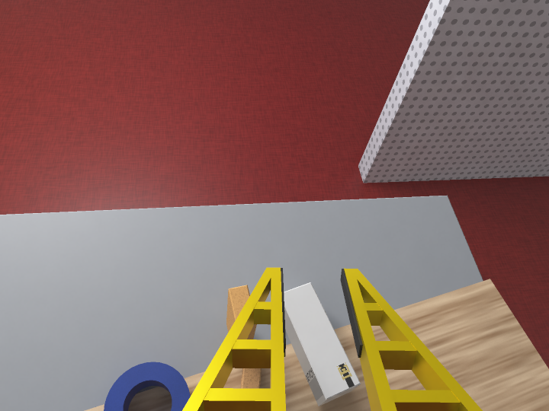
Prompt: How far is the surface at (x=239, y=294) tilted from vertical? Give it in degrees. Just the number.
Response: 90

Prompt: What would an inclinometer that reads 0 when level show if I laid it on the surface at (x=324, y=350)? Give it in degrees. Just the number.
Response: 0

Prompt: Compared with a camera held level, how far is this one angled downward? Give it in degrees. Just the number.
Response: 56

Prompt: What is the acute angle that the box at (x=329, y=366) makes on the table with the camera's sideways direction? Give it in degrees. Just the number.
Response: 67

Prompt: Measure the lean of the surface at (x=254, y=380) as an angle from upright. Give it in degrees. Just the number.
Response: 90

